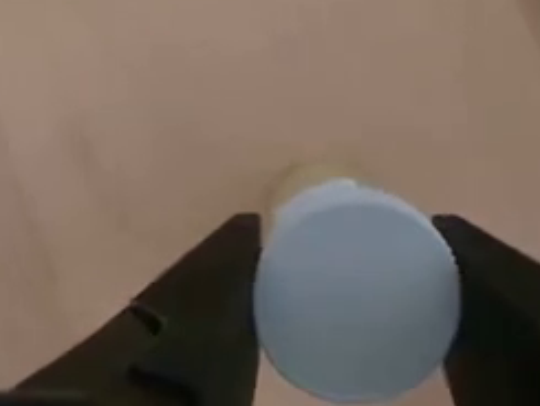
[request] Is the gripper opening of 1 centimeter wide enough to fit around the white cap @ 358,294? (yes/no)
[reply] No.
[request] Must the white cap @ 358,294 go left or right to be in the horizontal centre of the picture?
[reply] Left.
